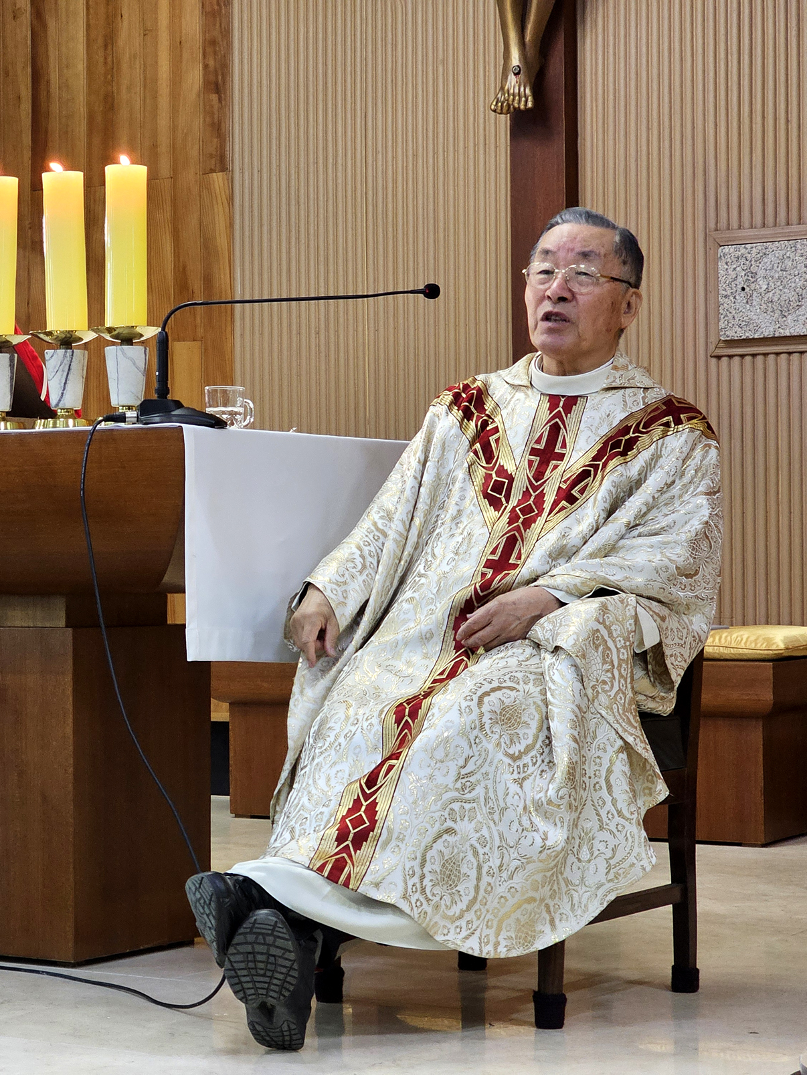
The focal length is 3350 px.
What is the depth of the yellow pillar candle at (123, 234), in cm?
506.3
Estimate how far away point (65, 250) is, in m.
5.135
